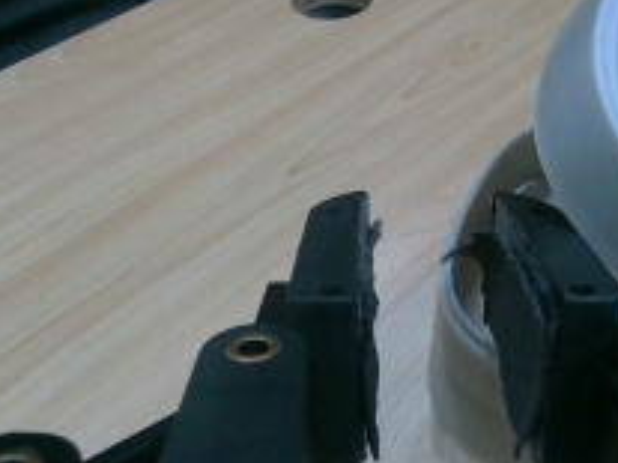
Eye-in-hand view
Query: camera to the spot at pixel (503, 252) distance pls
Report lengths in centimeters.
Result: about 9.6 cm
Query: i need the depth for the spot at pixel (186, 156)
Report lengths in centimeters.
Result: about 32.3 cm
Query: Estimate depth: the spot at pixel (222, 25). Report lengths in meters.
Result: about 0.401 m
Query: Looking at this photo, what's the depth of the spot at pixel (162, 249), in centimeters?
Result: about 28.4 cm
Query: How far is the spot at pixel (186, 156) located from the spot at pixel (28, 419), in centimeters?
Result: about 14.0 cm
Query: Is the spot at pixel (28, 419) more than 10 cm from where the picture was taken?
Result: yes
